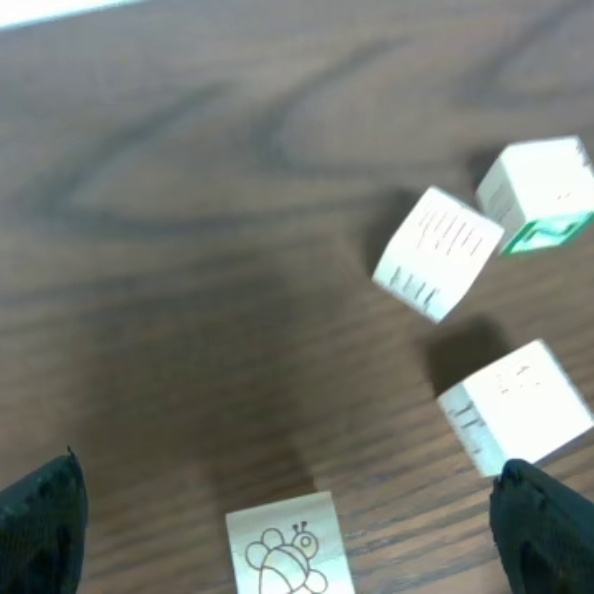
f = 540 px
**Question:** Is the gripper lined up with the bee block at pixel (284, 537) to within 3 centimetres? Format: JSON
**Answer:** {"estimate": false}

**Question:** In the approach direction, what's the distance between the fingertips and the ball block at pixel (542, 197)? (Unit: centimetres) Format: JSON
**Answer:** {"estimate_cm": 12.0}

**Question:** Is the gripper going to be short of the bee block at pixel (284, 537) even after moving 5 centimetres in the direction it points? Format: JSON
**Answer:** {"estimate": false}

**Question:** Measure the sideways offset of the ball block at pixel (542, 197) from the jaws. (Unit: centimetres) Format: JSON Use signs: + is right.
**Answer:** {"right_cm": 9.2}

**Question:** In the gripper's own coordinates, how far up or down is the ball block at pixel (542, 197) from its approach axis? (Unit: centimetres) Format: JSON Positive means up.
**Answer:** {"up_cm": 2.0}

